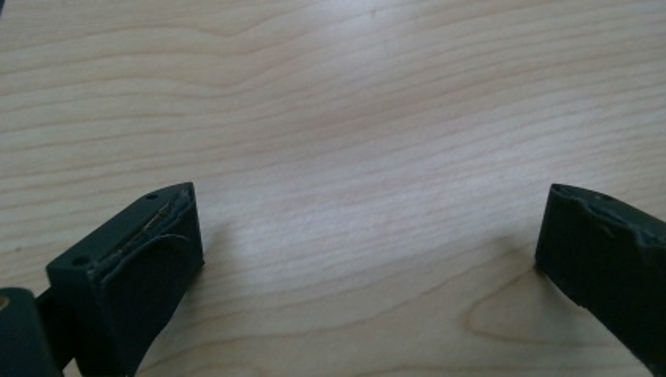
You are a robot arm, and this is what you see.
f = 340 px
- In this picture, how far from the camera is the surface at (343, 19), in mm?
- 134 millimeters
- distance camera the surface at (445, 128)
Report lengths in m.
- 0.113 meters
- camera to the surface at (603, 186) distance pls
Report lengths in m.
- 0.104 meters
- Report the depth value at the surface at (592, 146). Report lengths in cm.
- 10.9 centimeters
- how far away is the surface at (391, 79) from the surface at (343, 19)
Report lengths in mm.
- 35 millimeters
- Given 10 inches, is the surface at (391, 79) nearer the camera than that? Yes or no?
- yes
